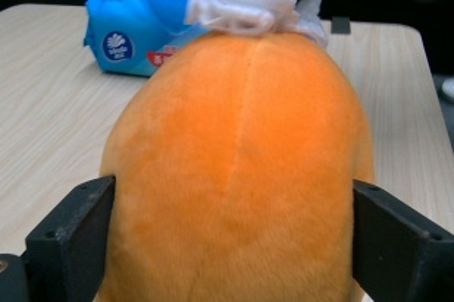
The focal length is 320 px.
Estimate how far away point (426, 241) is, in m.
0.062
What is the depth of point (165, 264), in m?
0.073
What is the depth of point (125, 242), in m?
0.080
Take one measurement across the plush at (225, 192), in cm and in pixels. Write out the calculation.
Actual size ~ 6.1 cm
Edge pixels: (117, 188), (351, 198)
Size in pixels = sqrt((351 - 117)**2 + (198 - 188)**2) = 234 px
